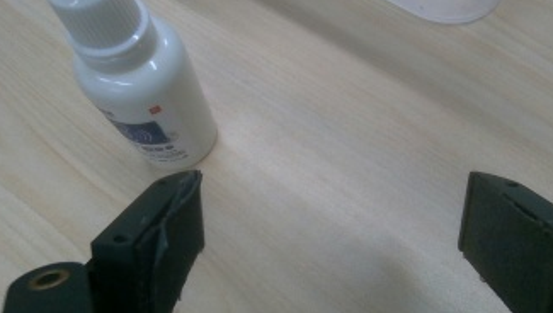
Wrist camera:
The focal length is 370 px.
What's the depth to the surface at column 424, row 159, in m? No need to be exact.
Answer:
About 0.14 meters from the camera.
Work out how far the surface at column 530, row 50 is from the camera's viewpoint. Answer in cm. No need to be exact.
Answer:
Somewhere near 15 centimeters.
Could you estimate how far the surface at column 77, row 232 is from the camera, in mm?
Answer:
About 135 millimeters from the camera.
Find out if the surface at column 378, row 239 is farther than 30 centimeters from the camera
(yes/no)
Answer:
No.
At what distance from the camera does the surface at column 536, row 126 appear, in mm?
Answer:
Estimated at 141 millimeters.
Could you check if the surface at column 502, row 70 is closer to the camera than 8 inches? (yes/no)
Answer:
Yes.
